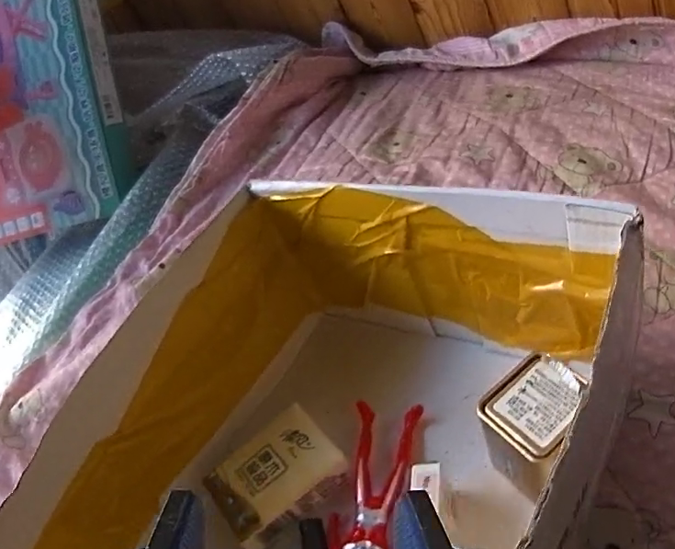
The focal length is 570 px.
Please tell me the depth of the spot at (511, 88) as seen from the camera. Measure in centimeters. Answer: That's 52.3 centimeters.
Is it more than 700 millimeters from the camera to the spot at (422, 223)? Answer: no
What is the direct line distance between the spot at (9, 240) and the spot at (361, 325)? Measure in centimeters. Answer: Around 55.5 centimeters.
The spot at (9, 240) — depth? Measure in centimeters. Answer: Depth: 68.2 centimeters.
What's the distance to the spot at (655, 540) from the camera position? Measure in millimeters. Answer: 217 millimeters or so.
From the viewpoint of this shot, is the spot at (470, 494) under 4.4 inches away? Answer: no
